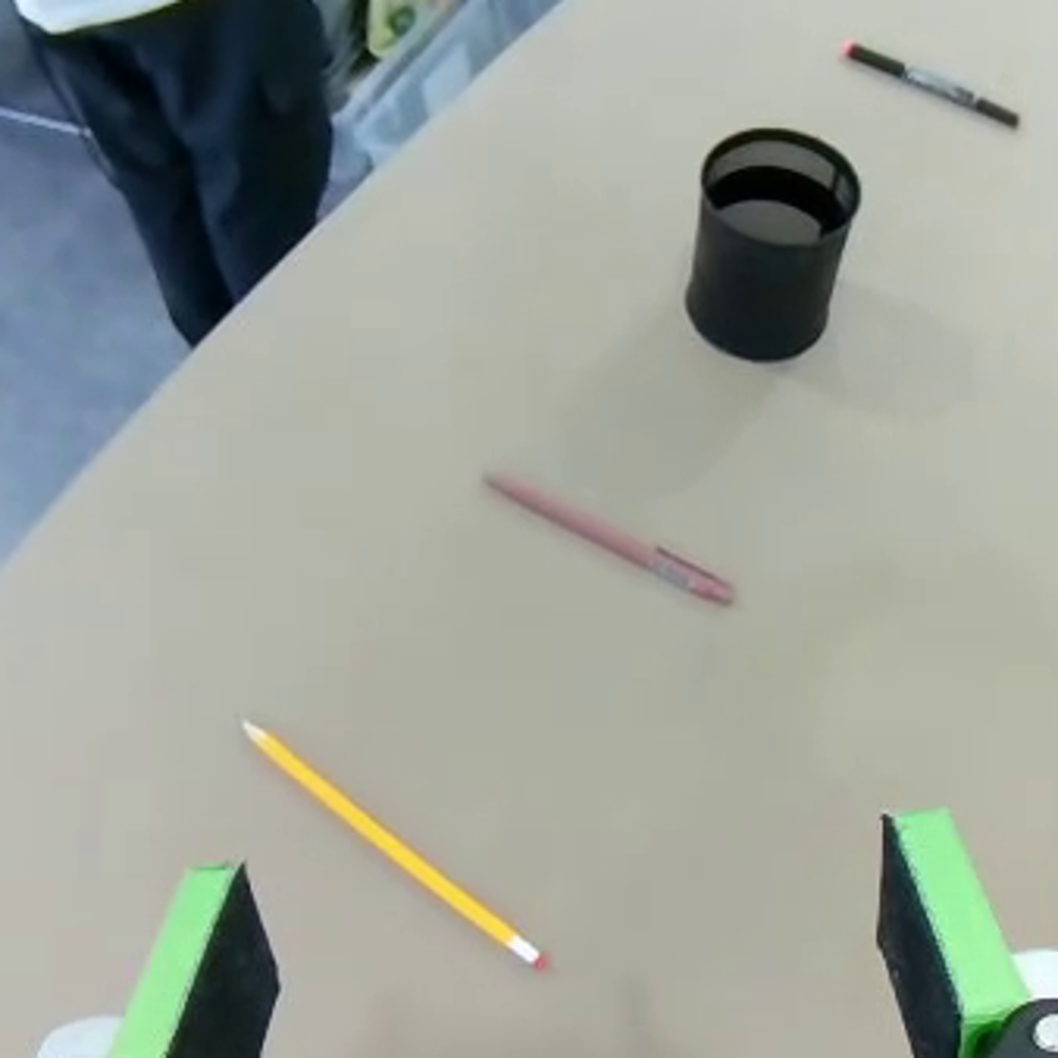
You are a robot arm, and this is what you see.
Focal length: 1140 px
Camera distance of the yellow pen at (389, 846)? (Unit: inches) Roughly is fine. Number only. 20
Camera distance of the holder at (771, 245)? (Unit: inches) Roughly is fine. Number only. 21
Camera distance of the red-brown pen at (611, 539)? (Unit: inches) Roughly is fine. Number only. 23
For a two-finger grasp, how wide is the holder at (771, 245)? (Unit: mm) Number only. 75
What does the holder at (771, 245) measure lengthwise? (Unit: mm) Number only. 125
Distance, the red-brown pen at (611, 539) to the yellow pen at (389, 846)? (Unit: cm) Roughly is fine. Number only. 19
